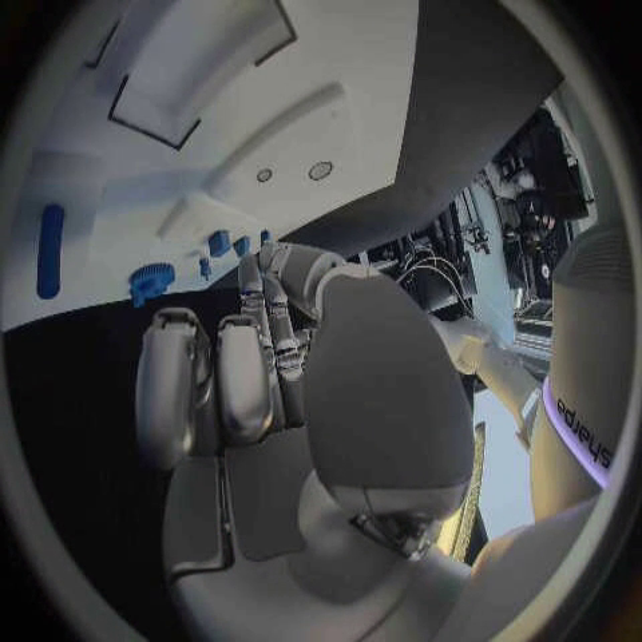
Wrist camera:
### i need the depth for the spot at pixel [278, 159]
A: 179 millimetres
B: 112 millimetres
C: 70 millimetres
D: 287 millimetres
B

### Please determine how far apart the spot at pixel [278, 159] and the spot at pixel [424, 199] are.
A: 321 millimetres
B: 533 millimetres
A

### Is the spot at pixel [440, 178] farther from the camera than the spot at pixel [439, 199], or is it the other way around?
A: the spot at pixel [439, 199]
B: the spot at pixel [440, 178]
A

### As seen in the photo, which lies farther from the camera: the spot at pixel [443, 246] or the spot at pixel [361, 149]?
A: the spot at pixel [443, 246]
B: the spot at pixel [361, 149]
A

### How far does the camera sit from the spot at pixel [424, 199]?
A: 295 millimetres
B: 628 millimetres
A

### Please report the distance between the lens and the spot at pixel [189, 261].
A: 102 millimetres
B: 200 millimetres
B

